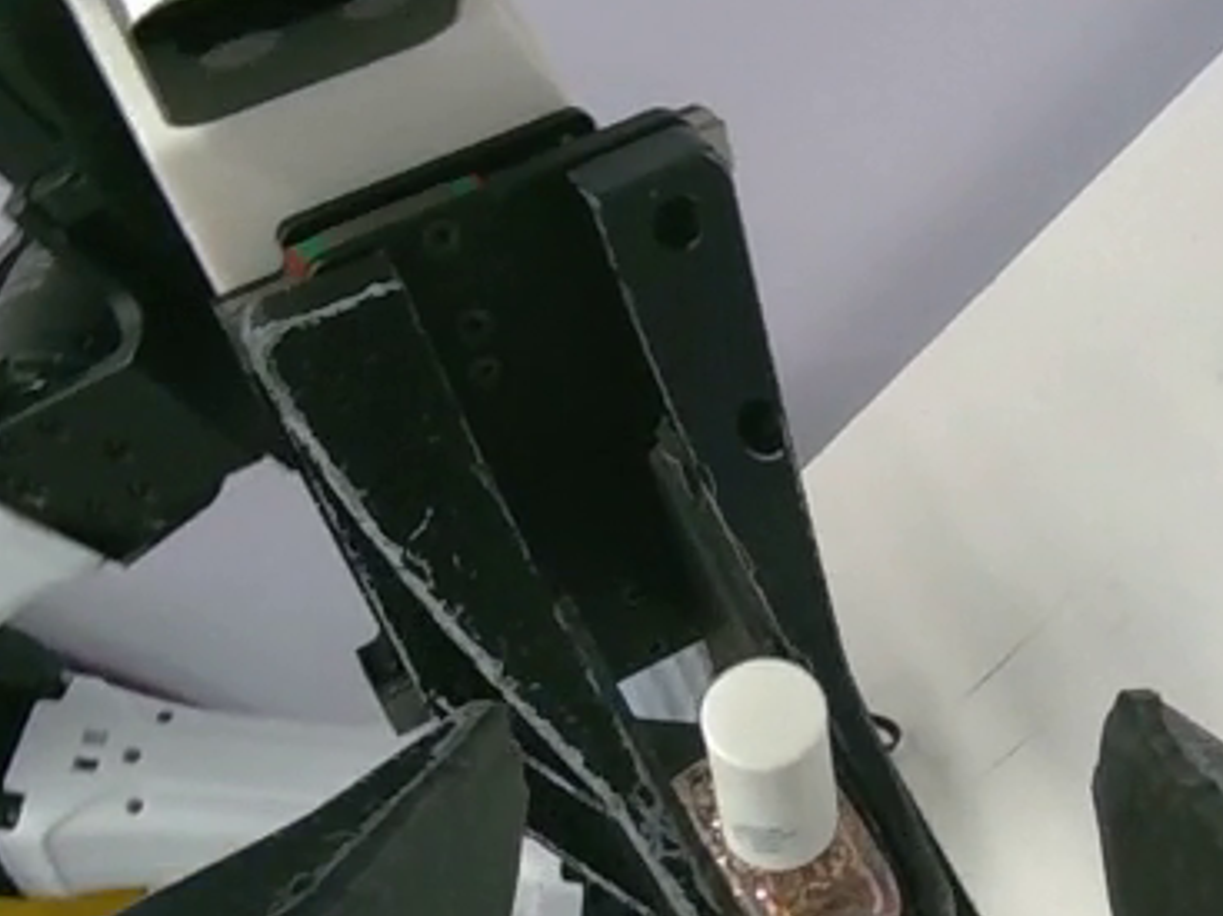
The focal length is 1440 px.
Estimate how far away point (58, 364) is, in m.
0.304
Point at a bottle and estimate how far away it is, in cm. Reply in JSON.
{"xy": [778, 827], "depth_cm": 18.5}
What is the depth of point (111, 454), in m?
0.310
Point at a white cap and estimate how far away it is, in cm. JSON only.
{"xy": [768, 717], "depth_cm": 17.5}
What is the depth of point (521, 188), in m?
0.203
